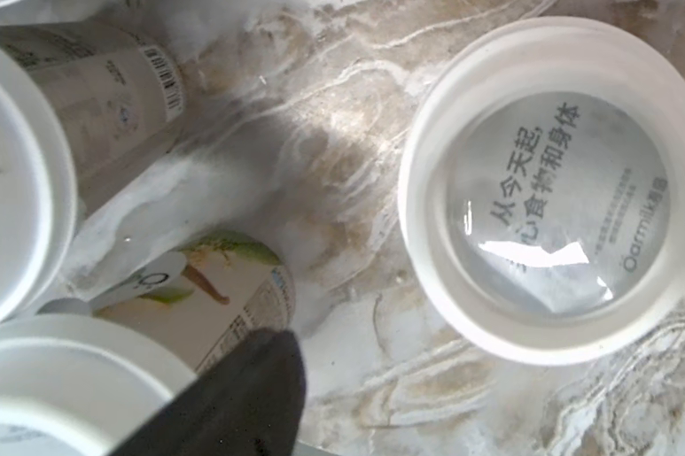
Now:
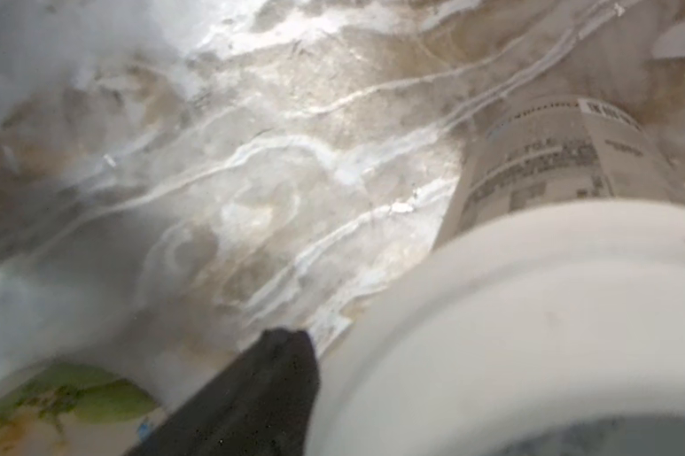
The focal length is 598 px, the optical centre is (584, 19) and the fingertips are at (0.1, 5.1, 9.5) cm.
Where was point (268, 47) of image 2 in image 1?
[365, 0]
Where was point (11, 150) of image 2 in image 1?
[203, 73]
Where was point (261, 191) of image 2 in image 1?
[357, 101]
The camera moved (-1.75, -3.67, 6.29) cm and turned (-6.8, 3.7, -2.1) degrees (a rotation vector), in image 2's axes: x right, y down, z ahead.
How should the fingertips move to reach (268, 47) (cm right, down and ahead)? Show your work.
Same point in image 1: (365, 0)
Lens distortion: small
Corrected for the turn = (365, 0) rotated by (6.8, -3.7, 2.1) degrees = (319, -82)
Parallax in y = -82 - 47 = -129 px
Pixels from centre = -82 - 19 = -101 px
Depth = (focal length · move down - pixels from centre · move ahead) / parallax = (598 · (-3.67) - (-101) · 6.29) / (-129) = (-2194.66 - (-635.29)) / (-129) = -1559.37 / (-129) = 12.1 cm
Right of the camera = (x - centre x) · depth / focal length = (268 - 584) · 12.1 / 598 = -6.4 cm
Down from the camera = (y - centre y) · depth / focal length = (47 - 19) · 12.1 / 598 = 0.6 cm
From the fingertips = (right, down, depth) - fingertips = (-6.4, 0.6, 12.1) - (0.1, 5.1, 9.5) = (-6.5, -4.5, 2.6) cm
Is that point where the fingertips would close? no
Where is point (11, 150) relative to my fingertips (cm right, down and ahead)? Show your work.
Same point in image 1: (203, 73)
Lens distortion: small
Corrected for the turn = (203, 73) rotated by (6.8, -3.7, 2.1) degrees = (147, -13)
Parallax in y = -13 - 150 = -163 px
Pixels from centre = -13 - 19 = -32 px
Depth = (focal length · move down - pixels from centre · move ahead) / parallax = (598 · (-3.67) - (-32) · 6.29) / (-163) = (-2194.66 - (-201.28)) / (-163) = -1993.38 / (-163) = 12.2 cm
Right of the camera ≈ -11.8 cm
Down from the camera ≈ 2.5 cm
From the fingertips = (right, down, depth) - fingertips = (-11.8, 2.5, 12.2) - (0.1, 5.1, 9.5) = (-11.9, -2.6, 2.7) cm
Is that point where the fingertips would close? no
